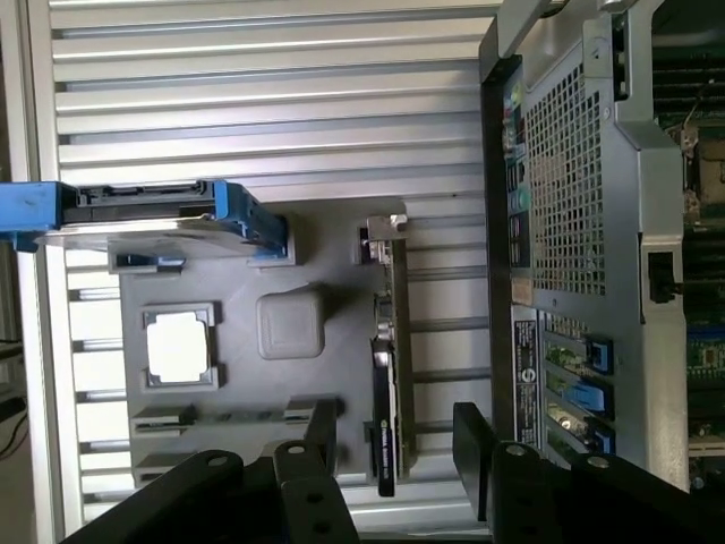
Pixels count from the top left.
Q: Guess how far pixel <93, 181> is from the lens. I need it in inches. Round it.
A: 14
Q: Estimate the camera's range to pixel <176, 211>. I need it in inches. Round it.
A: 7
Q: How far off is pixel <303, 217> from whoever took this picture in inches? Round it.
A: 13
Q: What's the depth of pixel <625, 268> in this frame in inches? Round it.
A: 7
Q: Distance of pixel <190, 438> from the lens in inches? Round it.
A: 13
